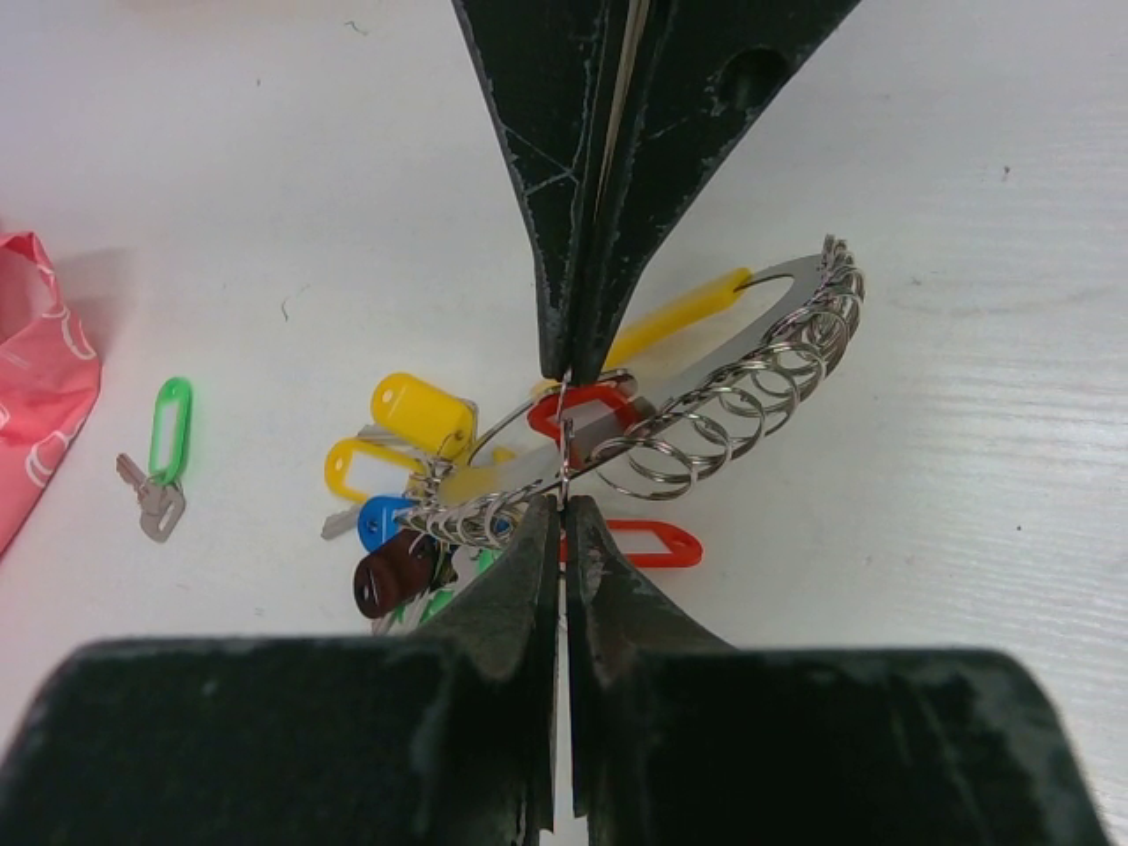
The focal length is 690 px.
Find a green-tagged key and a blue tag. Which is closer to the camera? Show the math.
Green-tagged key: pixel (173, 397), depth: about 30.3 cm
Blue tag: pixel (378, 524), depth: about 24.3 cm
Depths: 24.3 < 30.3
Closer: blue tag
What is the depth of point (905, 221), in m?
0.202
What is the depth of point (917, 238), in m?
0.199
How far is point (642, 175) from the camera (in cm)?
9.2
